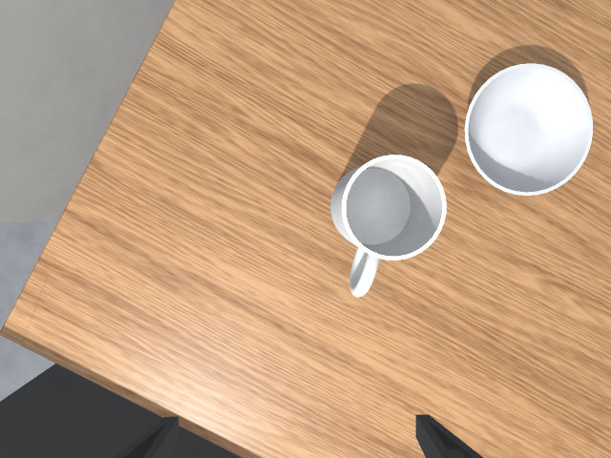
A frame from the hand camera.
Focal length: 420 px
Point (454, 148) lies at roughly 38cm from the camera.
Looking through the camera, the bowl at pixel (528, 129) is about 38cm away.
From the viewpoint of this photo, the mug at pixel (387, 213) is 38cm away.
The distance between the camera and point (211, 72) comes out to 37cm.
Taking depth into account, the mug at pixel (387, 213) and point (7, 127) are 50cm apart.
Point (315, 188) appears at a camera distance of 38cm.
Measured from the camera, the farther of point (7, 127) and point (474, 301) is point (7, 127).
